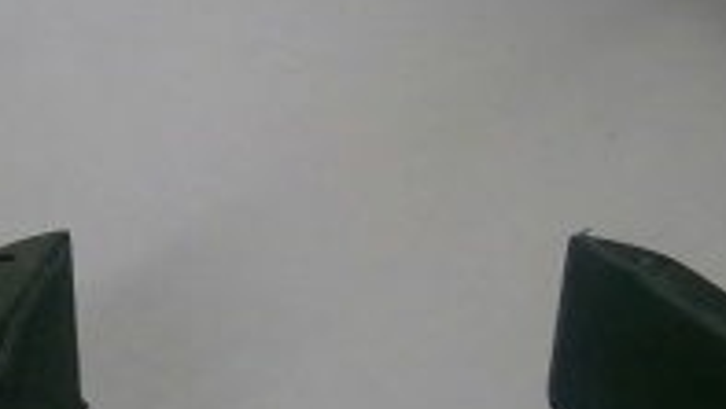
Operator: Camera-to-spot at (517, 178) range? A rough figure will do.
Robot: 247 mm
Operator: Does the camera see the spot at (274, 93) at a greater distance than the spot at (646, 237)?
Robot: no
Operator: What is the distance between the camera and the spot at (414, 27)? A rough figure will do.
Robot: 264 mm
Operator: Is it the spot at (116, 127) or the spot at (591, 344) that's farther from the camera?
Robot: the spot at (116, 127)
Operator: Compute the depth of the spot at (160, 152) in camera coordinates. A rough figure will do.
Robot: 194 mm
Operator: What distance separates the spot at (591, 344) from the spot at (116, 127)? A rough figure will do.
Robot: 130 mm
